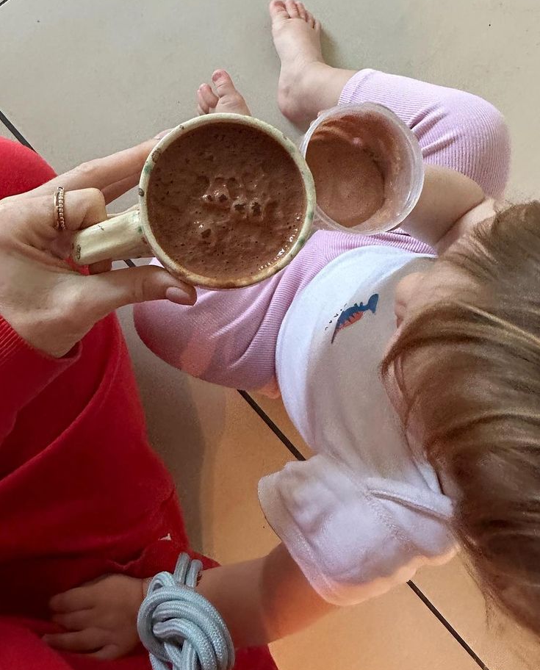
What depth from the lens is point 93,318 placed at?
474 millimetres

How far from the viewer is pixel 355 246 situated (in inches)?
29.6

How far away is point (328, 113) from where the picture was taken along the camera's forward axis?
0.58 m

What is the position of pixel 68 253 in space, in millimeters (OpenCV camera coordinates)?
(-144, -58, 475)

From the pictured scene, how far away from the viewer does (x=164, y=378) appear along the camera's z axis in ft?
2.80

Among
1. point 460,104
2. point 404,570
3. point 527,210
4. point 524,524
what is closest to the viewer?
point 524,524

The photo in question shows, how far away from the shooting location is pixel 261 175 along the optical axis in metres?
0.42

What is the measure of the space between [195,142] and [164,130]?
1.53ft

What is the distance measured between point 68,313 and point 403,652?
0.64 meters

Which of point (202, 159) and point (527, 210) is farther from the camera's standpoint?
point (527, 210)

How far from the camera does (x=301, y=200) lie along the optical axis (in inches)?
16.4

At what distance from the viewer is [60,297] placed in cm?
47

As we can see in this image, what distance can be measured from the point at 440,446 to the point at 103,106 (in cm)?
63

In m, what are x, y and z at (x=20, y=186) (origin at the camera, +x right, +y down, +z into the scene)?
(-0.24, -0.14, 0.64)

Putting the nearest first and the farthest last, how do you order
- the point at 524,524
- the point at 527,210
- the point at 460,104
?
1. the point at 524,524
2. the point at 527,210
3. the point at 460,104

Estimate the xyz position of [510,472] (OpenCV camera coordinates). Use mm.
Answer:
(151, 86, 414)

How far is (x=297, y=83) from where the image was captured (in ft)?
2.73

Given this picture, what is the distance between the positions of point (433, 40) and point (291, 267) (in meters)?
0.39

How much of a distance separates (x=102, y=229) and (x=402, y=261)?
374mm

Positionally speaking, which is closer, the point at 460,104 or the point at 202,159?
the point at 202,159

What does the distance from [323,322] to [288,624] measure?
31cm

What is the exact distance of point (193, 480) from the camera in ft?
2.80
